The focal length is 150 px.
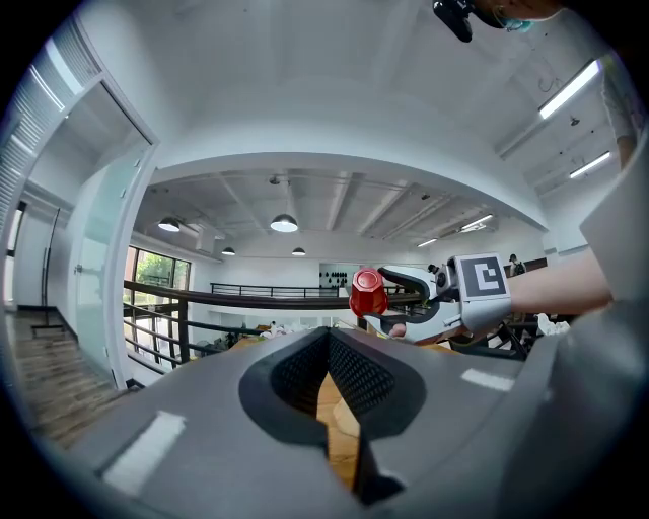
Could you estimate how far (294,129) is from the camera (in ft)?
3.864

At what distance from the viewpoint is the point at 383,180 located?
3.386m

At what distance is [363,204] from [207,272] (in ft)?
23.402

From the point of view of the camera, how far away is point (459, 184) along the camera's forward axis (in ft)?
4.269

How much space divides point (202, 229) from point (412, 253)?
8512 millimetres

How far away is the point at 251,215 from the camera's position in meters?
4.656

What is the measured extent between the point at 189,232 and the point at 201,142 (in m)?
3.561

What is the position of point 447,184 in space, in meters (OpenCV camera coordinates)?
(1.345, -0.779, 1.343)

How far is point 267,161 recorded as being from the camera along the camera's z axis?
1187mm

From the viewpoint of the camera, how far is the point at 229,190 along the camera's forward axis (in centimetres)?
323.4

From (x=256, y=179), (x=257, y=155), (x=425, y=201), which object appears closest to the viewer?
(x=257, y=155)

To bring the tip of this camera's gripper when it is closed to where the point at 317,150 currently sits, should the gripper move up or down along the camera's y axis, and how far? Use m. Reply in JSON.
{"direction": "up", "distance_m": 0.933}

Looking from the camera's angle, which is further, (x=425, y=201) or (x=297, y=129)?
(x=425, y=201)

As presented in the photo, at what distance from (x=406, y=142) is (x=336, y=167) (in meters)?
0.840

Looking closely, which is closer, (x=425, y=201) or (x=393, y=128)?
(x=393, y=128)

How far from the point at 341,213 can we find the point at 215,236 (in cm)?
426.1

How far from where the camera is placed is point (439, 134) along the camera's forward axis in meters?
1.422

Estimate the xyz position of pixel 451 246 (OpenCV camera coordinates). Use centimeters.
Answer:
(537.3, -35.0, 547.0)

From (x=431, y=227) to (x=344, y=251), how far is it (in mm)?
3858

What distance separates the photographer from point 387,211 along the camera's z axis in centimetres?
477.4

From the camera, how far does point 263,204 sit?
4.379m

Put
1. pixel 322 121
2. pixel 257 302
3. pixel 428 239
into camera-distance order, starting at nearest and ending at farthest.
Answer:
1. pixel 257 302
2. pixel 322 121
3. pixel 428 239

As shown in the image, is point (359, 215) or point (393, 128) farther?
point (359, 215)

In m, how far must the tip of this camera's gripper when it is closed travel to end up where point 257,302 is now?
0.958

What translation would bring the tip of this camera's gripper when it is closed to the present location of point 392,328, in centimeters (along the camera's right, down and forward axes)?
(8.5, 5.1, 8.2)

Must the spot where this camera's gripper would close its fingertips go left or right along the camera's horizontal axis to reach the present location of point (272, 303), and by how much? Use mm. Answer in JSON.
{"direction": "left", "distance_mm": 354}

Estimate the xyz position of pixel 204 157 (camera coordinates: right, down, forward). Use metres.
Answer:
(-1.115, -0.892, 1.029)
